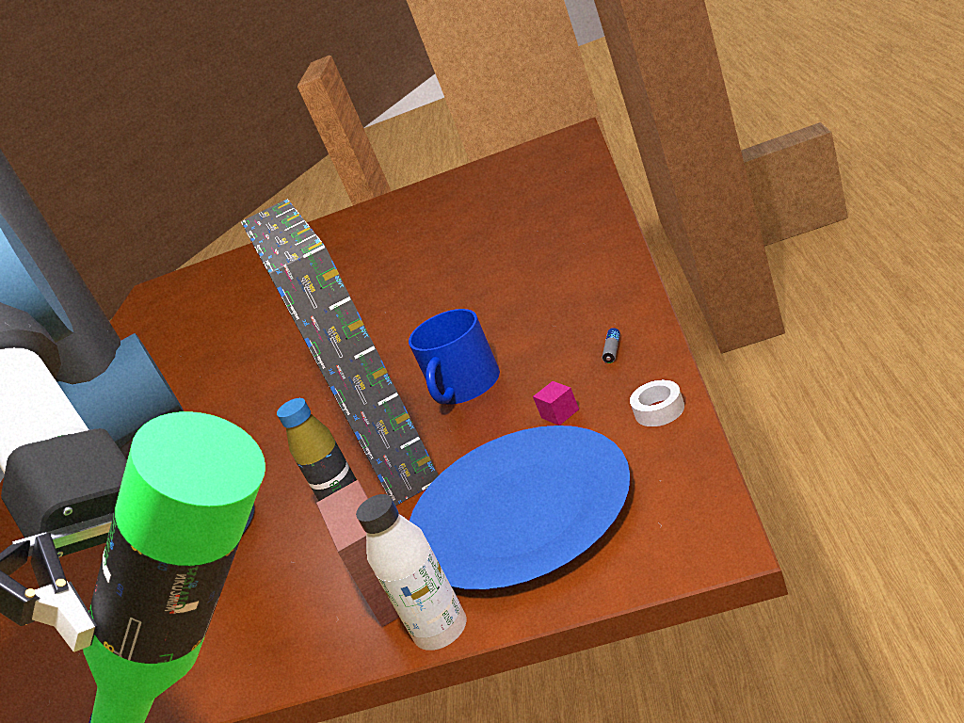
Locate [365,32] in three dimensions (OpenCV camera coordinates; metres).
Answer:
(-0.645, -1.826, 5.339)

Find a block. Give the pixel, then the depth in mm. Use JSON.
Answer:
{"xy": [555, 403], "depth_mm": 972}

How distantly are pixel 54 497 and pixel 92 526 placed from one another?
29 millimetres

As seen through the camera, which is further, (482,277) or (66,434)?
(482,277)

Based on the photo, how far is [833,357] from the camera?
2.11 metres

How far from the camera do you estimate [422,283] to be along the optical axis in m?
1.41

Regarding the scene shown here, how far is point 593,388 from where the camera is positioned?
1017mm

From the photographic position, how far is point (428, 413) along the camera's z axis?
3.594 ft

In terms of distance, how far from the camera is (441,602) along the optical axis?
766 millimetres

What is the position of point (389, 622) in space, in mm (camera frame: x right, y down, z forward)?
(-80, 225, 827)

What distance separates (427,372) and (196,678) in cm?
38.2

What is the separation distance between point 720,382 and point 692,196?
1.402 feet

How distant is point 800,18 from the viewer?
13.652 ft

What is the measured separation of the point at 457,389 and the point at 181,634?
628mm

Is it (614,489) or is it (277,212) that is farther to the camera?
(277,212)

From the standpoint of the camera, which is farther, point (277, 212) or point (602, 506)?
point (277, 212)

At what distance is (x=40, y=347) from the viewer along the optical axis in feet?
1.95

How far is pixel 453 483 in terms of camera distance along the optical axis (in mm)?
945
